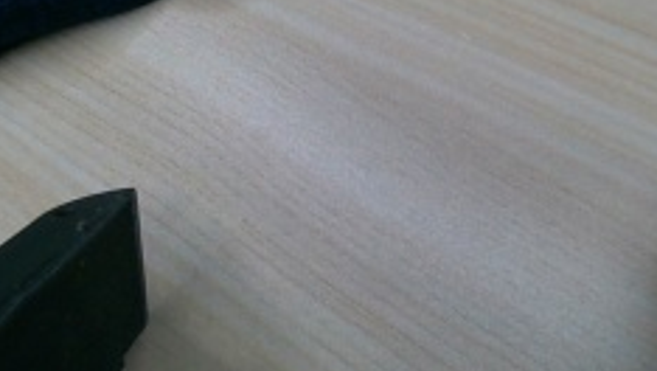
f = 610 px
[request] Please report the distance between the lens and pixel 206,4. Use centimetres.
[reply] 13.1 cm
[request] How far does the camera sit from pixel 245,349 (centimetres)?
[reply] 10.0 cm
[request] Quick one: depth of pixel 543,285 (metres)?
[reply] 0.101 m
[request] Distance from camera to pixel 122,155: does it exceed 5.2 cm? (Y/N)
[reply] Y
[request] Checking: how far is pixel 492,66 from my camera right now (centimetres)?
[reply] 12.1 cm
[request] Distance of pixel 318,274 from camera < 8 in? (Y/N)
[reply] Y
